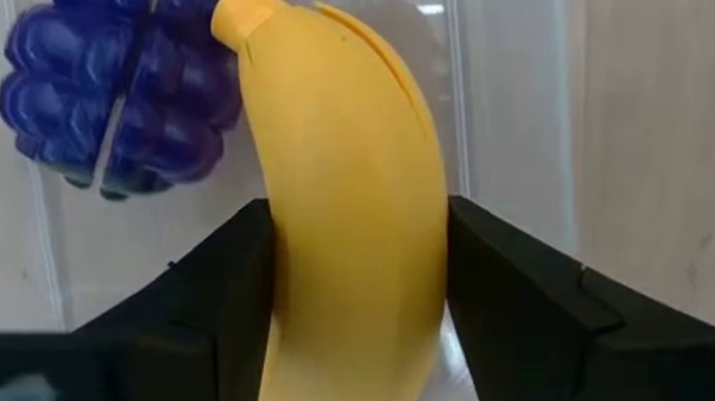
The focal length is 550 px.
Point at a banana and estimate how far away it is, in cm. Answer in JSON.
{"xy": [340, 117], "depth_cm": 8.5}
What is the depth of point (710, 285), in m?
0.14
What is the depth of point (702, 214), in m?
0.13
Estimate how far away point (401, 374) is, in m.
0.09
